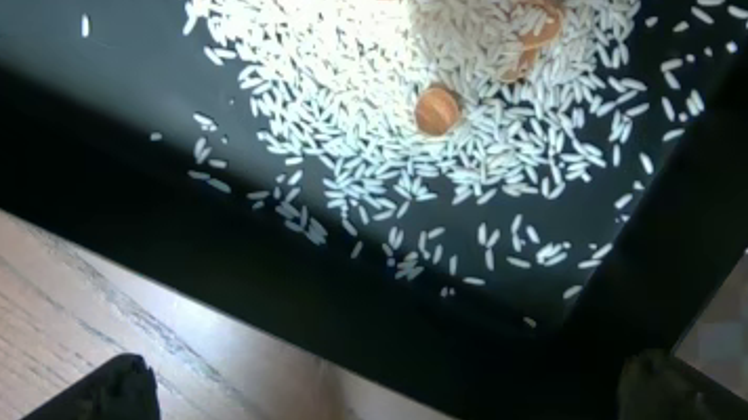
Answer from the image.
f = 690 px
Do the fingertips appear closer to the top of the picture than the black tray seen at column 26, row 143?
no
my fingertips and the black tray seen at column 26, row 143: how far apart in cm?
14.8
